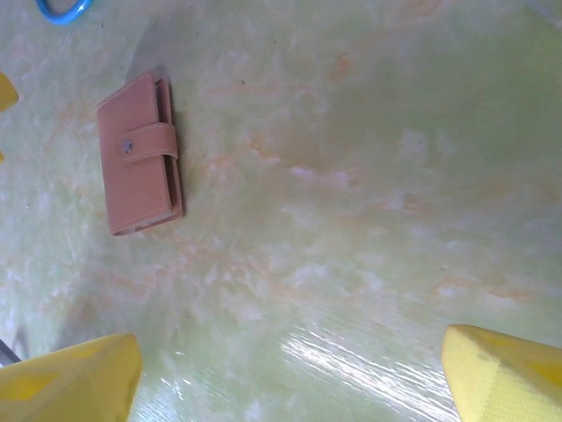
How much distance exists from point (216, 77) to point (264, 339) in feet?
0.548

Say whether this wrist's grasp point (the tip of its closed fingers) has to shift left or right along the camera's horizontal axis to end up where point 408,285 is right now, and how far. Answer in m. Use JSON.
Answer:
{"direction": "right", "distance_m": 0.055}

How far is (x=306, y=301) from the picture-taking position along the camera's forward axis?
0.605 ft

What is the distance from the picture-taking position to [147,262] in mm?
261

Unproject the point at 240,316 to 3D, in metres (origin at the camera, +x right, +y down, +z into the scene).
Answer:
(-0.027, 0.065, 0.210)

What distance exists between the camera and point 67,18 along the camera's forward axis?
1.057 ft

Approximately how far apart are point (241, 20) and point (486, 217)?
17.8 cm

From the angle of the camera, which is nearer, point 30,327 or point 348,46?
point 348,46

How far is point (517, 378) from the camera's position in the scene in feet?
0.210

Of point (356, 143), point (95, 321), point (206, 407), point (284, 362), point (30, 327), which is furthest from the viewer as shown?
point (30, 327)

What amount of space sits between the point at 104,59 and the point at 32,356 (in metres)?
0.324

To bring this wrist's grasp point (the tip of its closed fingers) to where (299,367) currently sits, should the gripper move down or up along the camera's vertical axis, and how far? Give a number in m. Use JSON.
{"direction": "down", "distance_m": 0.049}

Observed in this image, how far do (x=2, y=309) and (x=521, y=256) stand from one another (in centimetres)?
53.7

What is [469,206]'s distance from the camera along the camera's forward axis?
0.142 meters

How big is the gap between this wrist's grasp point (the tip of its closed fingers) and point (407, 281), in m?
0.083

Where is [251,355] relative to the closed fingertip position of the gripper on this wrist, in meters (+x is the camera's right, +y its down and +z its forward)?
(-0.021, 0.050, 0.112)

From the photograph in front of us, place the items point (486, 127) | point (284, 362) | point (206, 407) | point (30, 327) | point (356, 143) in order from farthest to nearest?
point (30, 327)
point (206, 407)
point (284, 362)
point (356, 143)
point (486, 127)

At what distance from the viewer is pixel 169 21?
0.819 ft

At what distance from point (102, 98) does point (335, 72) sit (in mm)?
225

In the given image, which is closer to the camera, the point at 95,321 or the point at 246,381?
the point at 246,381

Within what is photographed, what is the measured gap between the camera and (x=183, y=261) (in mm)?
239

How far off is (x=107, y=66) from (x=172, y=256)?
181 mm

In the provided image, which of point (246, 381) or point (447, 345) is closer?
point (447, 345)

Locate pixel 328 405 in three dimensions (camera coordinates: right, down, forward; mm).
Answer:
(24, 101, 176)

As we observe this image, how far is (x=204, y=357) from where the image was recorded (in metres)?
0.226

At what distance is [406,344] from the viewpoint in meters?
0.156

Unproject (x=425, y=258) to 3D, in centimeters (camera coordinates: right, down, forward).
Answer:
(6.3, 2.1, 15.1)
